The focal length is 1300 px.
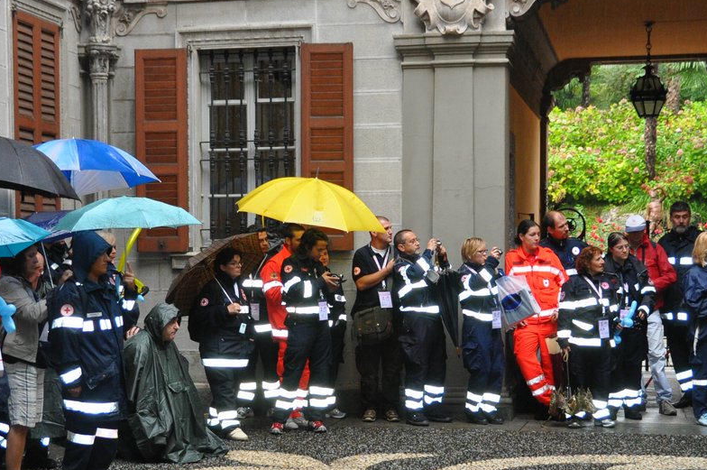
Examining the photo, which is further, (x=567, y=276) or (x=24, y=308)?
(x=567, y=276)

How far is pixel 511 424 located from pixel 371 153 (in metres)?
3.15

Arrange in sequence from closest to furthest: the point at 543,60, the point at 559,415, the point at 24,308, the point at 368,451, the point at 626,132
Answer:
the point at 24,308, the point at 368,451, the point at 559,415, the point at 543,60, the point at 626,132

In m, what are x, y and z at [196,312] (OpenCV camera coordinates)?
(-1.31, 0.65, 10.75)

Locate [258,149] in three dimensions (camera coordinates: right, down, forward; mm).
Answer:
(-1001, -896, 13656)

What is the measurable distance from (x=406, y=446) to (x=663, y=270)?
3.98m

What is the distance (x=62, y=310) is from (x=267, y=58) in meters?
6.85

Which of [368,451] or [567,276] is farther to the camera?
[567,276]

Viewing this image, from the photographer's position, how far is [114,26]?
13765 millimetres

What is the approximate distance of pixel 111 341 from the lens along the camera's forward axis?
7395 millimetres

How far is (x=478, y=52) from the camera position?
13086 mm

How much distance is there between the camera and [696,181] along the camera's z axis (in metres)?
42.9

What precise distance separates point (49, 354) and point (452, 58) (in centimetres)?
678

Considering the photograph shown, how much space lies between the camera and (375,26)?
13329 mm

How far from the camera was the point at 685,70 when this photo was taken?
43.5 metres

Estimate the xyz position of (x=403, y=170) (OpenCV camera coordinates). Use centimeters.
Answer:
(50, -65, 1327)

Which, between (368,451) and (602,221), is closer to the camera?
(368,451)

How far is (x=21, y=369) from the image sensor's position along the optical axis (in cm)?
834

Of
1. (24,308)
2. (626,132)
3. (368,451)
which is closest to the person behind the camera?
(24,308)

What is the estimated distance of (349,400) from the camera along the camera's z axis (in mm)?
13161

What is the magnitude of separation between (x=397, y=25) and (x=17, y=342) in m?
6.19

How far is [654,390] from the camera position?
53.5 ft

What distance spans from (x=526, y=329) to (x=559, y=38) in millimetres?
6074
